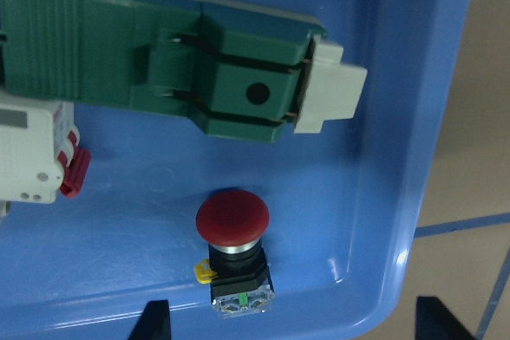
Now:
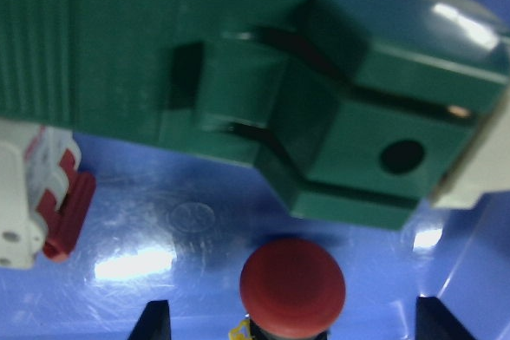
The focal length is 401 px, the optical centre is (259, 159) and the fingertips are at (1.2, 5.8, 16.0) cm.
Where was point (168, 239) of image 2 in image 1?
[144, 198]
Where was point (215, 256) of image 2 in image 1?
[179, 211]
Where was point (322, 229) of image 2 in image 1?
[252, 181]
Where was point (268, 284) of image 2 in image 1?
[214, 217]
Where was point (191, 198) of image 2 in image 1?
[157, 163]
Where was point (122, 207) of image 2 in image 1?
[110, 175]
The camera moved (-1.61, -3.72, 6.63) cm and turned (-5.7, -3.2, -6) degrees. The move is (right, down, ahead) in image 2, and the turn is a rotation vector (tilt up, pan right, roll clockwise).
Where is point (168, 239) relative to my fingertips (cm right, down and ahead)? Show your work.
Same point in image 1: (144, 198)
Lens distortion: small
Without the rotation = (144, 198) rotated by (5.7, 3.2, 6) degrees = (167, 147)
Shift in y = 147 - 239 = -92 px
Pixels from centre = 147 - 159 = -12 px
Depth = (focal length * move down - pixels from centre * move ahead) / shift = (401 * (-3.72) - (-12) * 6.63) / (-92) = (-1491.72 - (-79.56)) / (-92) = -1412.16 / (-92) = 15.3 cm
Right of the camera = (x - centre x) * depth / focal length = (168 - 259) * 15.3 / 401 = -3.5 cm
Down from the camera = (y - centre y) * depth / focal length = (239 - 159) * 15.3 / 401 = 3.1 cm
Offset = (right, down, depth) - fingertips = (-3.5, 3.1, 15.3) - (1.2, 5.8, 16.0) = (-4.7, -2.7, -0.7) cm
Between the fingers? no
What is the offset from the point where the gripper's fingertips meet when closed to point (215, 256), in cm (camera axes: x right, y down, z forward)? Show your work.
Same point in image 1: (179, 211)
Lens distortion: small
Without the rotation = (179, 211) rotated by (5.7, 3.2, 6) degrees = (200, 163)
Shift in y = 163 - 256 = -93 px
Pixels from centre = 163 - 159 = 4 px
Depth = (focal length * move down - pixels from centre * move ahead) / shift = (401 * (-3.72) - 4 * 6.63) / (-93) = (-1491.72 - 26.52) / (-93) = -1518.24 / (-93) = 16.3 cm
Right of the camera = (x - centre x) * depth / focal length = (215 - 259) * 16.3 / 401 = -1.8 cm
Down from the camera = (y - centre y) * depth / focal length = (256 - 159) * 16.3 / 401 = 3.9 cm
Offset = (right, down, depth) - fingertips = (-1.8, 3.9, 16.3) - (1.2, 5.8, 16.0) = (-3.0, -1.9, 0.3) cm
Between the fingers? no
